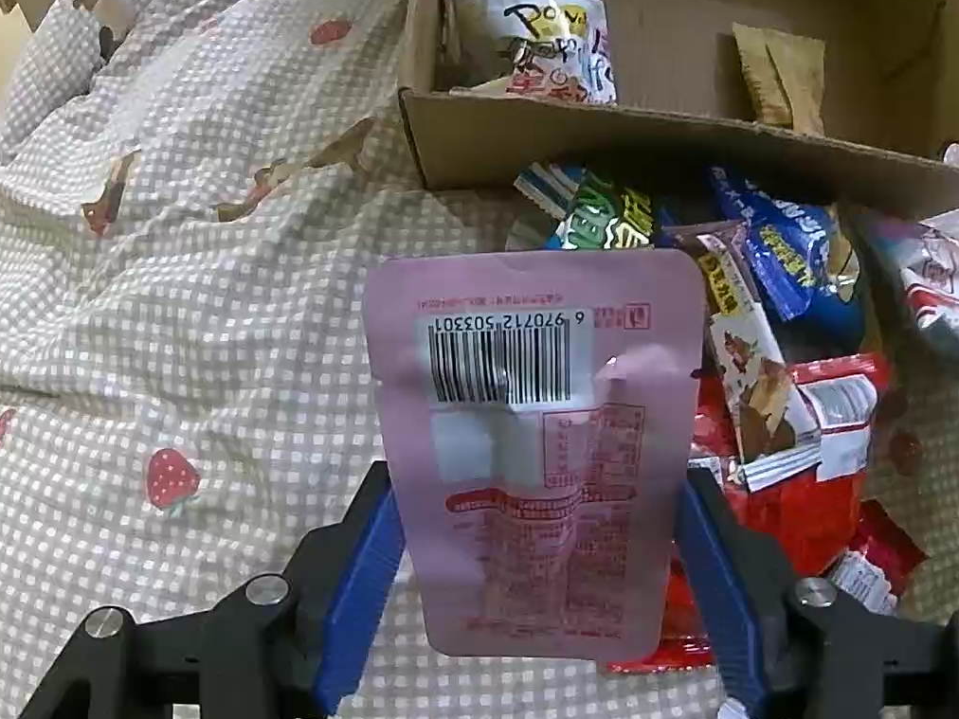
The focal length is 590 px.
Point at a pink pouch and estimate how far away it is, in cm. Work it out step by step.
Position in the image: (537, 386)
Edges: (386, 457), (687, 453)
Apparent size = sqrt((687 - 386)^2 + (457 - 453)^2) = 301 px
True size ≈ 5.5 cm
Distance = focal length * true size / apparent size = 590 * 5.5 / 301 = 10.8 cm
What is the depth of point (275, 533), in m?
0.17
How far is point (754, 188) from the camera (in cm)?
20.3
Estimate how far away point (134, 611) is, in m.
0.15
